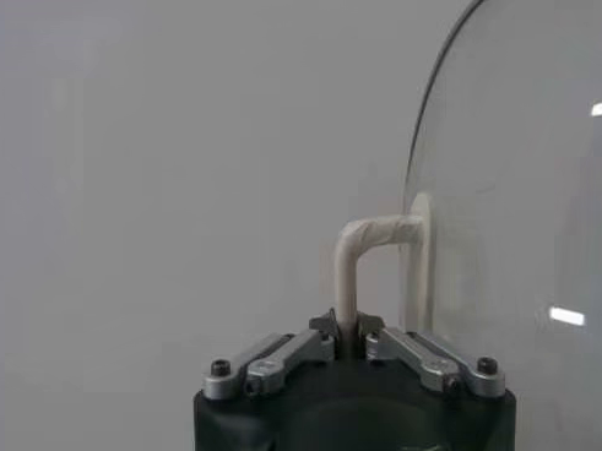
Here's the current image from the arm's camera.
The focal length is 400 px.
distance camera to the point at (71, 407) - 57.2cm
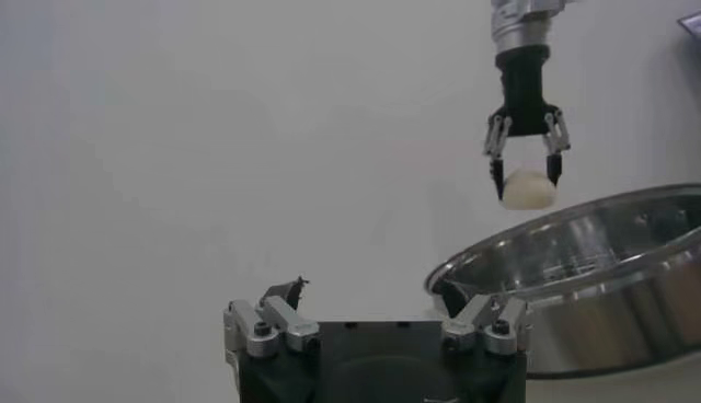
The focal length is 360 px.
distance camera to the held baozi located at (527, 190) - 44.7cm
